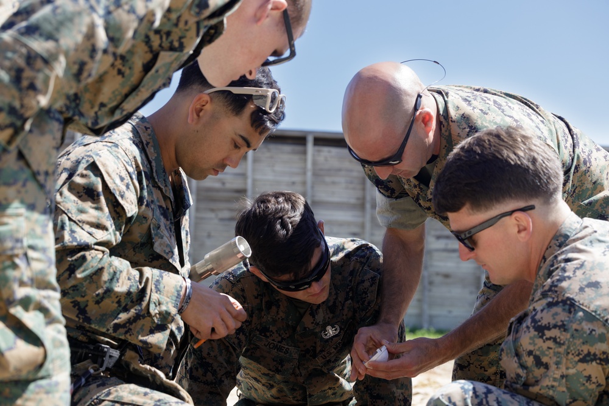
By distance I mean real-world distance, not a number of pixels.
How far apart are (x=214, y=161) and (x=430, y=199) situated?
1379 mm

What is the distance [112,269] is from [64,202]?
34cm

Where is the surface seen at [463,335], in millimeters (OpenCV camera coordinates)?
(898, 751, 3486)

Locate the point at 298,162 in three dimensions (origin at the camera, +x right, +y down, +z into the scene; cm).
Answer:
(-13, -86, 1298)

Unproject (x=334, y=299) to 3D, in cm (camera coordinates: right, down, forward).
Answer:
(20, 67, 425)

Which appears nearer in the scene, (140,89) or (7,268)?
(7,268)

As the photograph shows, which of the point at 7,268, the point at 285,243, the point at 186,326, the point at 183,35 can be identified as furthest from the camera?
the point at 285,243

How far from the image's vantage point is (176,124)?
3.20 meters

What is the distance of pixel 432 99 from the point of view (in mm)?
3615

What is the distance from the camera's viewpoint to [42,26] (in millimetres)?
1473

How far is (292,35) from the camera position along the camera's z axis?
239 centimetres

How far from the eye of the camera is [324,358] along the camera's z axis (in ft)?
13.6

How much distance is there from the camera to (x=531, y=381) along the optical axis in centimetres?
228

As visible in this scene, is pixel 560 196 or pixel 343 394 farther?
pixel 343 394

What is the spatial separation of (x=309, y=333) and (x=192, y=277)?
3.62 ft

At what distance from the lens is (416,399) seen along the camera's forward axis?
546 cm

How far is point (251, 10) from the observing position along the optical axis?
2.29m

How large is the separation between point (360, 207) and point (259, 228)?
920cm

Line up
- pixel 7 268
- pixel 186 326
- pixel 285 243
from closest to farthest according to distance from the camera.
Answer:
1. pixel 7 268
2. pixel 186 326
3. pixel 285 243

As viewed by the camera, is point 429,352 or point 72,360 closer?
point 72,360

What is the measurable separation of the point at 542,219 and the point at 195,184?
10.5 metres

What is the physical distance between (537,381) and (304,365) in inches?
84.1

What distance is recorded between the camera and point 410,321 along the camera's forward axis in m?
12.7
